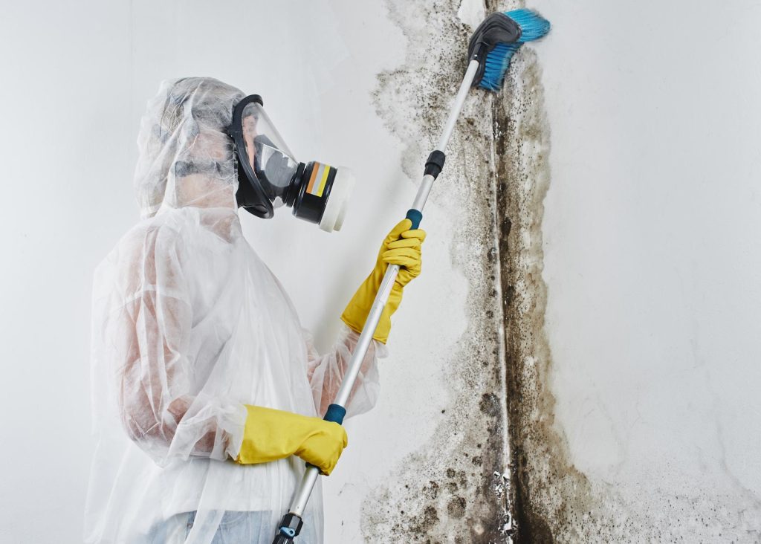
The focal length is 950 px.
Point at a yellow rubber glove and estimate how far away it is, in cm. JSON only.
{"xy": [388, 254], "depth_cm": 158.3}
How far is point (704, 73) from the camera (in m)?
1.375
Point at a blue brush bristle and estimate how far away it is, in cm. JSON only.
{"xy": [507, 50], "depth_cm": 182.9}
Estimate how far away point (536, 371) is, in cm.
170.2
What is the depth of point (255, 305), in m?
1.426
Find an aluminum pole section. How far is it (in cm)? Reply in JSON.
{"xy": [383, 292], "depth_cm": 154.8}
